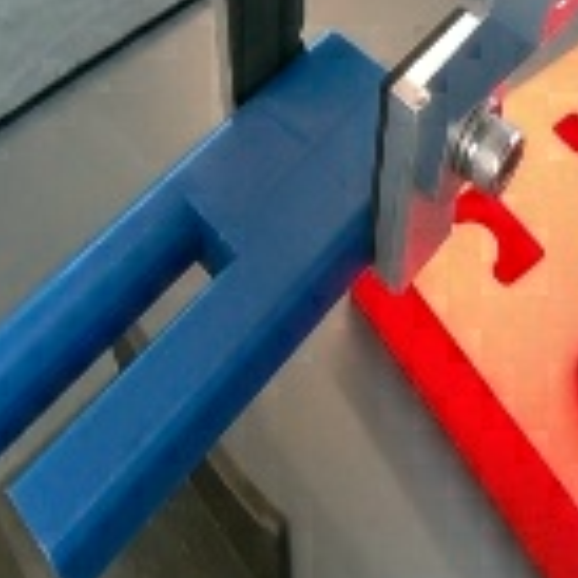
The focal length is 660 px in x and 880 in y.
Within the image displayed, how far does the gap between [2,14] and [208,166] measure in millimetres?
323

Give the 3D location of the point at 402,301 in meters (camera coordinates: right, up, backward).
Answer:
(0.051, -0.004, -0.295)

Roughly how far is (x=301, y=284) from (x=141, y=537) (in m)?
0.180

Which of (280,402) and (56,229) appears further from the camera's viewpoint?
(56,229)

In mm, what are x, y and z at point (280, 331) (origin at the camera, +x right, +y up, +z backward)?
(-2, -6, -127)

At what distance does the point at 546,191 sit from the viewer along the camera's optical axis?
302 millimetres

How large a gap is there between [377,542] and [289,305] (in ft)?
0.580

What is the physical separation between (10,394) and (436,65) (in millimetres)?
88

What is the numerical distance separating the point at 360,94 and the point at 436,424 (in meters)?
0.181

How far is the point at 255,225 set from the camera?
13.5cm

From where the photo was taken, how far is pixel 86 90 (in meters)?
0.422

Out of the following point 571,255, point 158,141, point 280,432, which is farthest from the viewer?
point 158,141

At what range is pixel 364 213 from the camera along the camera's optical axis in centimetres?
13.7

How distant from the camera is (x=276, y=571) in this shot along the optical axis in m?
0.228

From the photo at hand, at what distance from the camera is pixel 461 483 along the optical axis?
29.1cm

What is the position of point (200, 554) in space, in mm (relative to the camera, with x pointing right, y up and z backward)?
(-37, -83, -273)

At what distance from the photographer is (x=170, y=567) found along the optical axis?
0.271m

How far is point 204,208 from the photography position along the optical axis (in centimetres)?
13.7

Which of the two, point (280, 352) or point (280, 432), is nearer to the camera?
point (280, 352)

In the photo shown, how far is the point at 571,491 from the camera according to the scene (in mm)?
235

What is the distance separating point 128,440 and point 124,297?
0.088 ft

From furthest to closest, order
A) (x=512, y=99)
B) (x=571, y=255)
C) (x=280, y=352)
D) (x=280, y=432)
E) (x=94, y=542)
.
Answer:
(x=512, y=99) → (x=280, y=432) → (x=571, y=255) → (x=280, y=352) → (x=94, y=542)

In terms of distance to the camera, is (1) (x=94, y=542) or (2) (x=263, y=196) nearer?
(1) (x=94, y=542)
